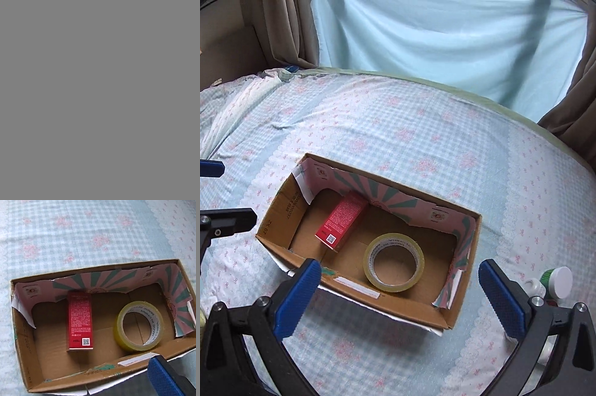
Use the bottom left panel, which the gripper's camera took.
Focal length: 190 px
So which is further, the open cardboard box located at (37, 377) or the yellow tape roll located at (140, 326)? yellow tape roll
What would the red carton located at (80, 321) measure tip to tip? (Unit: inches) 4.2
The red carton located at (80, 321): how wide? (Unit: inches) 1.7
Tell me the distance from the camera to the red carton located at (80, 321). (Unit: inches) 12.6
